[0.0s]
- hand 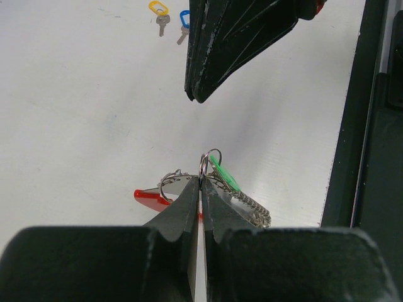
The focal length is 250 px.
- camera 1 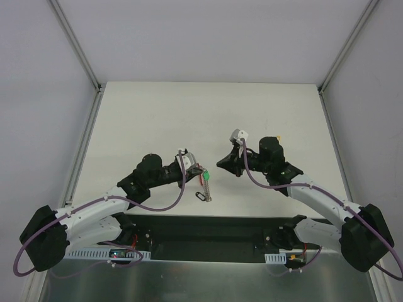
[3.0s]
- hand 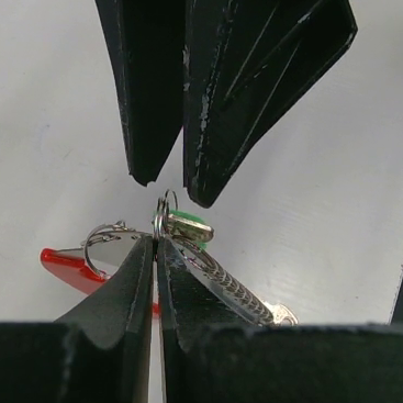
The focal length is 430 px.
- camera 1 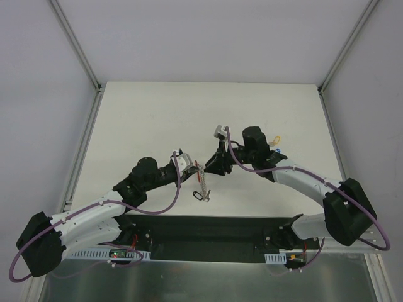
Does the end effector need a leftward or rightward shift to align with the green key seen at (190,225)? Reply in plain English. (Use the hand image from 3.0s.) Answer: Hmm, right.
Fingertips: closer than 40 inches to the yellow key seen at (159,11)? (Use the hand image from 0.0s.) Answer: yep
